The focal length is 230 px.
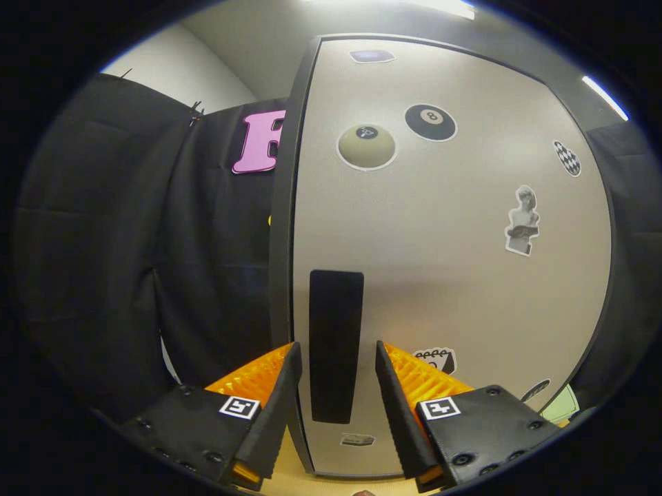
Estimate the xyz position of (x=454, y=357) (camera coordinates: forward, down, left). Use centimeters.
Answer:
(14.2, 10.6, -10.4)

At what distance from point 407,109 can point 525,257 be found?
18.9cm

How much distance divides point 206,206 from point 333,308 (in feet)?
3.001

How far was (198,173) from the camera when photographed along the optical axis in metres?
0.848

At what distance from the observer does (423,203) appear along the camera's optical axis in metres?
0.154

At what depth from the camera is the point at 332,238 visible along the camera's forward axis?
16.0cm

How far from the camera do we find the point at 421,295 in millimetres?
152

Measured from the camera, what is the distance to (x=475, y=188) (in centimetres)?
14.6

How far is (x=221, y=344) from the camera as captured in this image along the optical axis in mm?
800

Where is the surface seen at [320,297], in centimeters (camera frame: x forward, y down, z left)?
(15.3, 4.0, 0.8)

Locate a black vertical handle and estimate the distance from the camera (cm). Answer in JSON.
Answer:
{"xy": [335, 344], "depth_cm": 14.7}

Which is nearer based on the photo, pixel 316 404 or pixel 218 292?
pixel 316 404

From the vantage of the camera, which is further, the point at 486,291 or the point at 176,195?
the point at 176,195

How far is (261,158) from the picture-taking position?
834 mm

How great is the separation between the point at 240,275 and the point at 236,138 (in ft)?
2.319

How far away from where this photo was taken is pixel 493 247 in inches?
5.59

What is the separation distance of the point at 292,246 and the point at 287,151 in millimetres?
91
